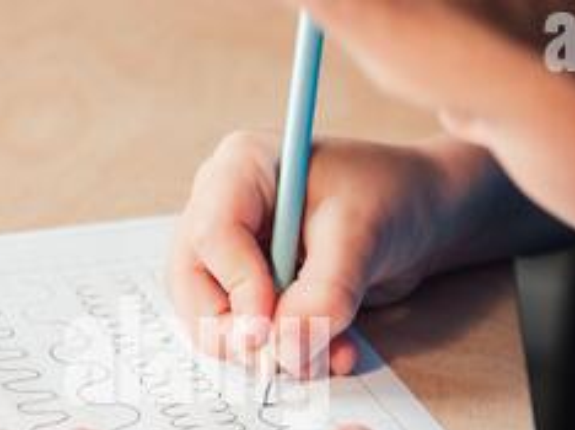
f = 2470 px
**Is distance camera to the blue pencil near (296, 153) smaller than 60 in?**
Yep.

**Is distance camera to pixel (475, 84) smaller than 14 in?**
Nope.

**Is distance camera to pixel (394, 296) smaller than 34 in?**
Yep.

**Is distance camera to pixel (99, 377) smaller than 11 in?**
Nope.

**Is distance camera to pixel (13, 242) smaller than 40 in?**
Yep.

